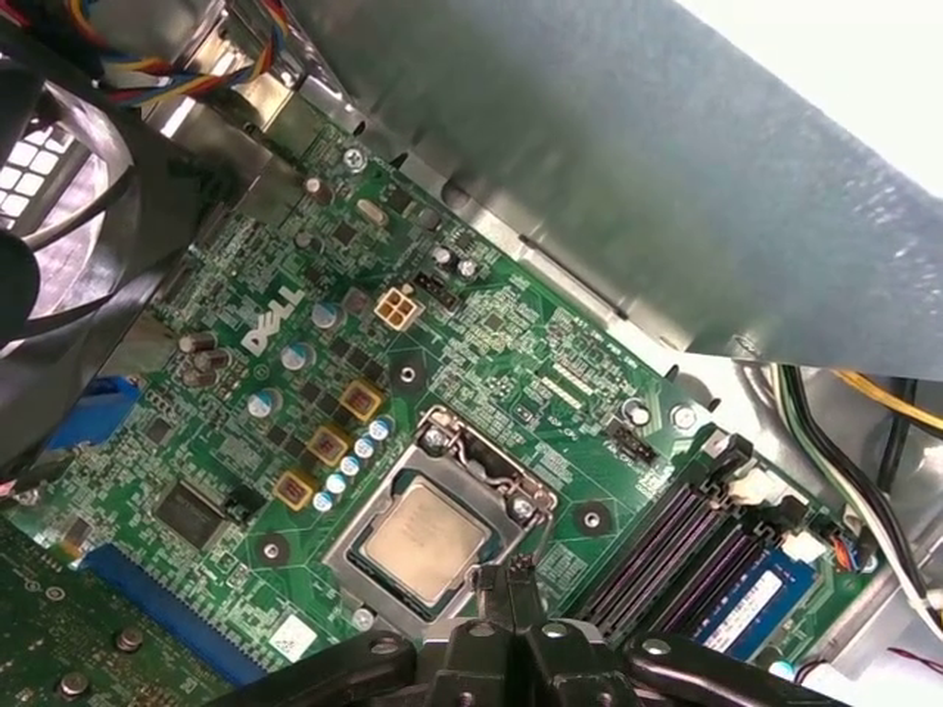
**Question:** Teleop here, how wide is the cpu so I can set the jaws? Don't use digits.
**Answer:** Three centimetres.

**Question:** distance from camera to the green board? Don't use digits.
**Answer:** Nineteen centimetres.

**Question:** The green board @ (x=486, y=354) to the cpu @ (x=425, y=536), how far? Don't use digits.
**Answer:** Six centimetres.

